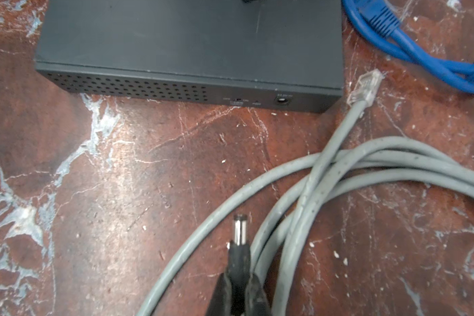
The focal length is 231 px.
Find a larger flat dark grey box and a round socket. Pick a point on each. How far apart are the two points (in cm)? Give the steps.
Larger flat dark grey box: at (181, 35), depth ≈ 12.2 cm
Round socket: at (283, 100), depth ≈ 13.1 cm
Gap in the image plane ≈ 6.3 cm
Depth gap = 13.1 − 12.2 = 0.9 cm
Straight-line distance = √(gap in the image plane² + depth gap²) = √(6.3² + 0.9²) = 6.4 cm
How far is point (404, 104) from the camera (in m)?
0.148
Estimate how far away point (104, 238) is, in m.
0.126
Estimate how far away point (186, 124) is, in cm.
13.9
